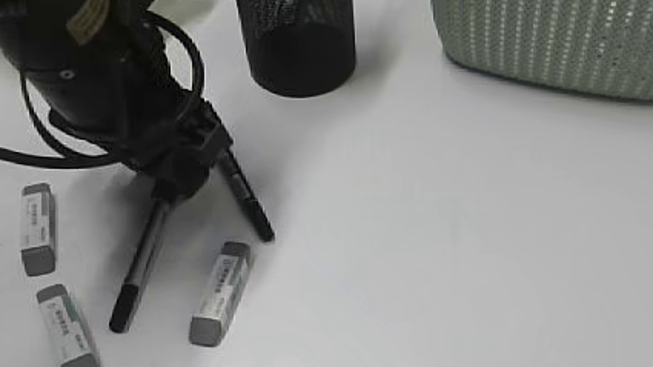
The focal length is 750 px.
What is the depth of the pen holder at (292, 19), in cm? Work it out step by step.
Actual size ≈ 7.1 cm
Edge pixels: (241, 20), (353, 13)
Apparent size = sqrt((353 - 241)^2 + (20 - 13)^2) = 112 px
Depth = focal length * actual size / apparent size = 750 * 7.1 / 112 = 47.5 cm
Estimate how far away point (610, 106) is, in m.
0.497
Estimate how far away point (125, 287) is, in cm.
39.9
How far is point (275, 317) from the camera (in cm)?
39.7
